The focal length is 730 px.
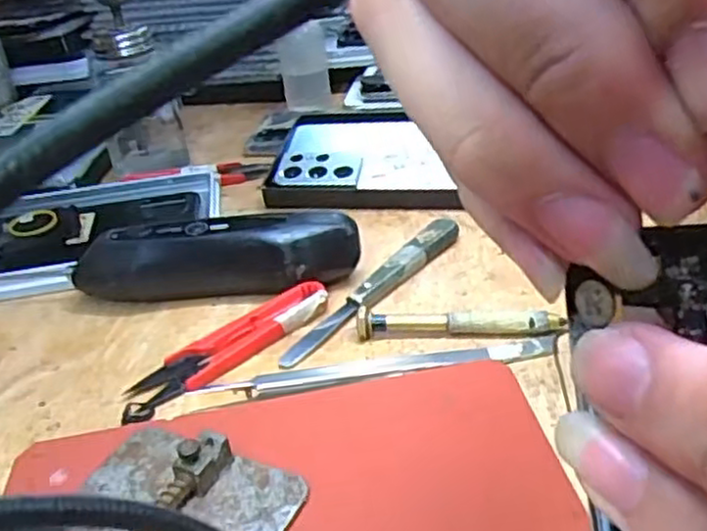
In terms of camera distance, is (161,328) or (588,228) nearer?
(588,228)

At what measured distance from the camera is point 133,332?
36.3 centimetres

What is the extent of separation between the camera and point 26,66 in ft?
2.073

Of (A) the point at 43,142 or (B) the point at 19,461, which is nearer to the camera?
(B) the point at 19,461

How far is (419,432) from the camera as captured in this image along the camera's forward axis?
277mm

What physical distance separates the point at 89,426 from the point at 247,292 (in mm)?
104

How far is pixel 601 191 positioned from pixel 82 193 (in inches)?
16.89

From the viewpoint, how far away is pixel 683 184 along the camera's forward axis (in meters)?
0.092

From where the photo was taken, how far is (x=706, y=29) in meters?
0.084

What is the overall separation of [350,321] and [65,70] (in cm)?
43.1

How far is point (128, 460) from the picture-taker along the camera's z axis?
27.4cm

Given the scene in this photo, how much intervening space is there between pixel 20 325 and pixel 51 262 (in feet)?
0.138

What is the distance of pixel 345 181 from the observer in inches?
17.62

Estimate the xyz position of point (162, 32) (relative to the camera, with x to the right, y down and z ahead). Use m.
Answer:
(-0.165, -0.201, 0.633)

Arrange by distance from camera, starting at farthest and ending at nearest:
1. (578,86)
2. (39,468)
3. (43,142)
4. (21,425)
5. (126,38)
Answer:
(126,38)
(43,142)
(21,425)
(39,468)
(578,86)

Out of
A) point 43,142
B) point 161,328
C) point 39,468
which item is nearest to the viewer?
point 39,468

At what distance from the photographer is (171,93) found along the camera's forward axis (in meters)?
0.644

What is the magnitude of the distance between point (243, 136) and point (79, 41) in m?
0.190

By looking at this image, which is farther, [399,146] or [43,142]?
[43,142]

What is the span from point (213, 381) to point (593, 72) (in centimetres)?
26.0

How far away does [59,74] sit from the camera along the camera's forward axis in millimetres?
638

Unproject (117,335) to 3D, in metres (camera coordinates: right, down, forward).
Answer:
(-0.116, 0.035, 0.361)

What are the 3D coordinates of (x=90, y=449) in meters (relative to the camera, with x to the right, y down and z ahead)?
(-0.103, 0.072, 0.286)
